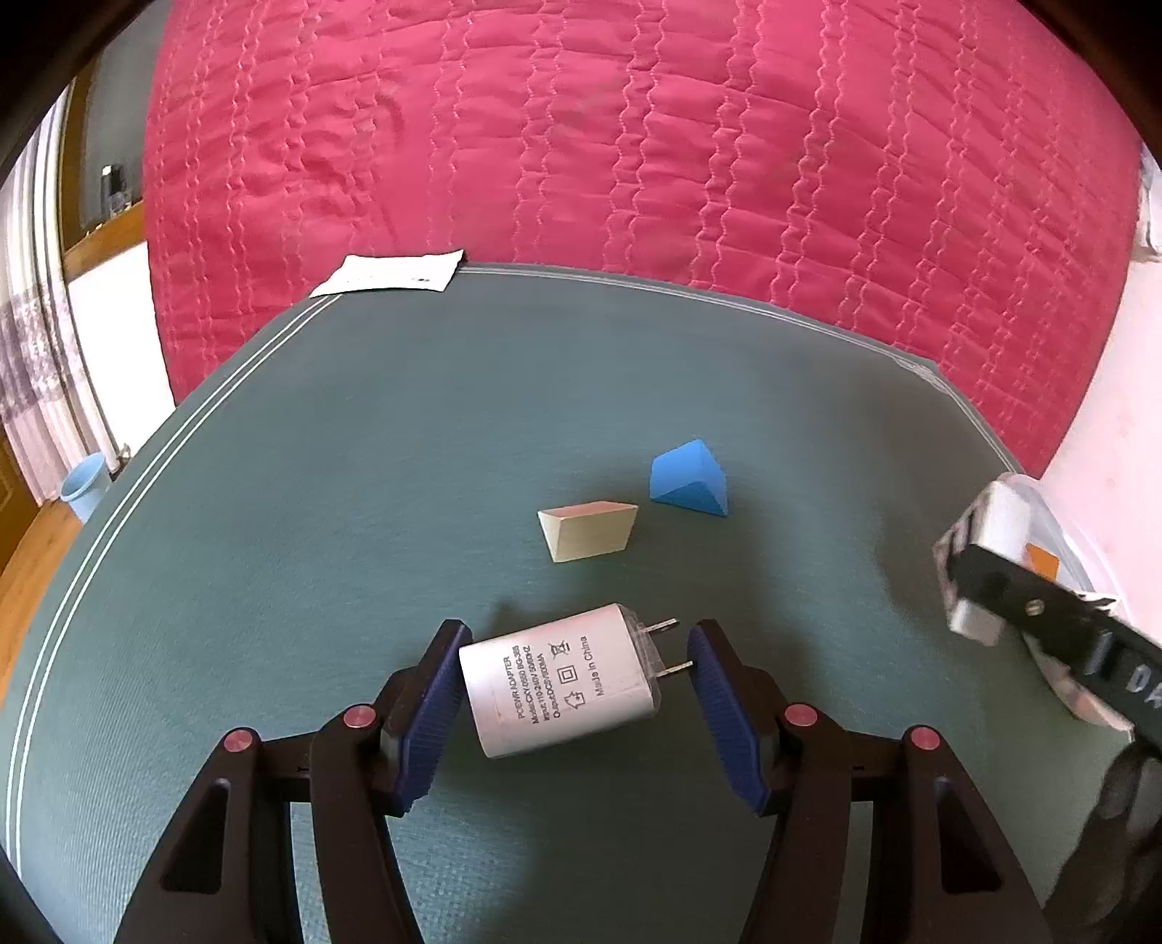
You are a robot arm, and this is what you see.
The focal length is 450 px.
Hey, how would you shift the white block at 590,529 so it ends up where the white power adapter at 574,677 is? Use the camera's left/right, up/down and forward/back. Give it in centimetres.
0.5 to the left, 3.2 down, 6.9 back
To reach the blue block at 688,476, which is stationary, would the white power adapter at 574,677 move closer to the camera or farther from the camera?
farther
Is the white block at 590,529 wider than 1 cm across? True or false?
true
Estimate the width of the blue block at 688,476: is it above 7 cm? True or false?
false
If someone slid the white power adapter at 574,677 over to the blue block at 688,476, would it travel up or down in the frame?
up
